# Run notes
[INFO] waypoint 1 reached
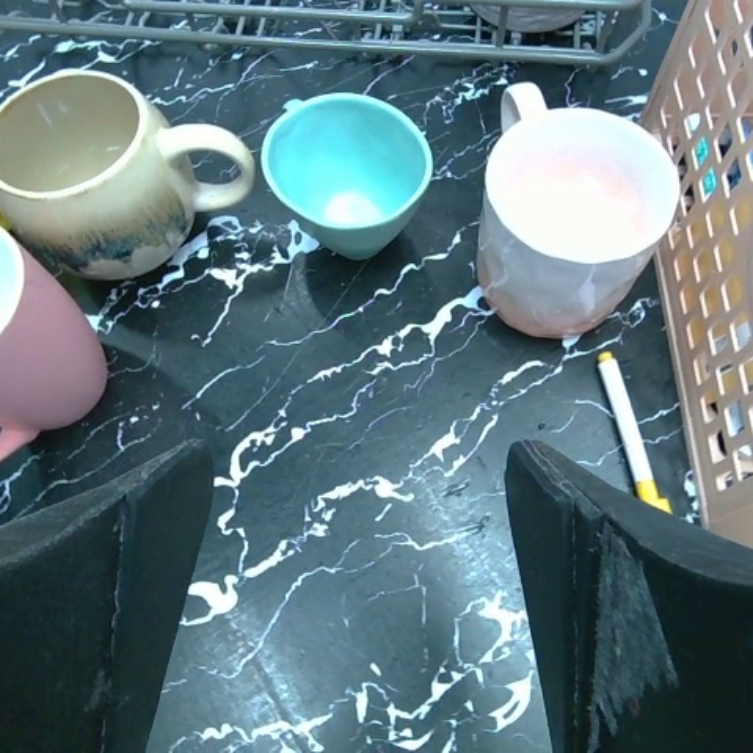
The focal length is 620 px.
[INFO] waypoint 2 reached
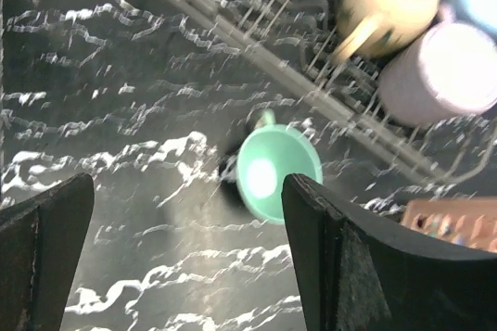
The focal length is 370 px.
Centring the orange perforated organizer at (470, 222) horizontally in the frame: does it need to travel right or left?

left

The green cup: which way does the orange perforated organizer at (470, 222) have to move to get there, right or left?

left

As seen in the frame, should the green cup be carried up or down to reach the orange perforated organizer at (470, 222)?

down

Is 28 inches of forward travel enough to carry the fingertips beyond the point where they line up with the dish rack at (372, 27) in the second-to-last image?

yes

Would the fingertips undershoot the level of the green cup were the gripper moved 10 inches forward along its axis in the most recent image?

no

